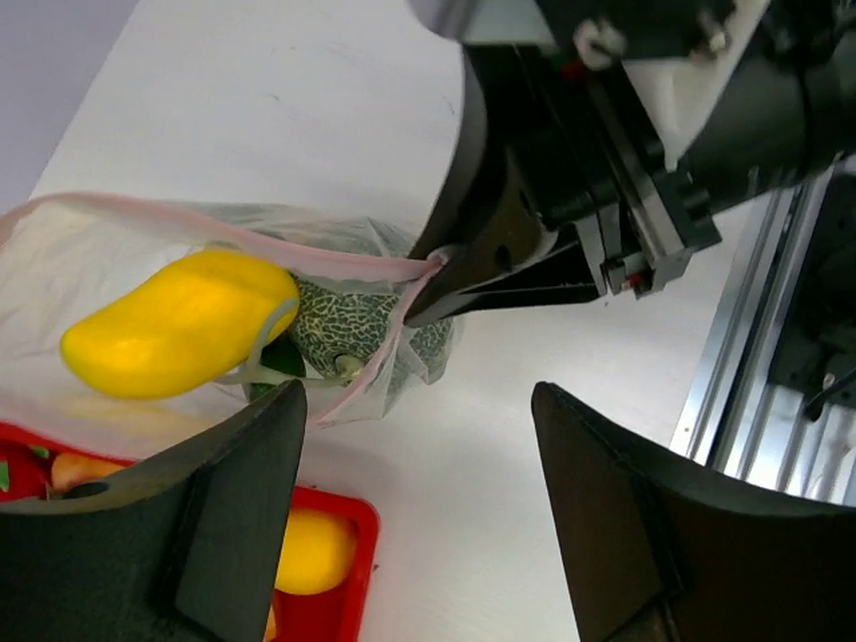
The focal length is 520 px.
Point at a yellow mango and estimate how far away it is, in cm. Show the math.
Location: (174, 321)
Edges: (151, 277), (215, 377)
Span in pixels = √((215 − 151)² + (377 − 277)²) = 119 px
Real span ≈ 5.7 cm
Distance from the camera = focal length × real span ÷ span in pixels = 520 × 5.7 ÷ 119 = 24.9 cm
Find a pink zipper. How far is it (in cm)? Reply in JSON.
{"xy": [348, 262], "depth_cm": 19.4}
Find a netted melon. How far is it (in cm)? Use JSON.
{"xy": [355, 328], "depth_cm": 29.9}
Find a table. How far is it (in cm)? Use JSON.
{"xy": [268, 107], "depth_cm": 54.8}
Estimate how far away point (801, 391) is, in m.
0.423
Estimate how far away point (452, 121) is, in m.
0.518
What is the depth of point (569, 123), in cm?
11.5
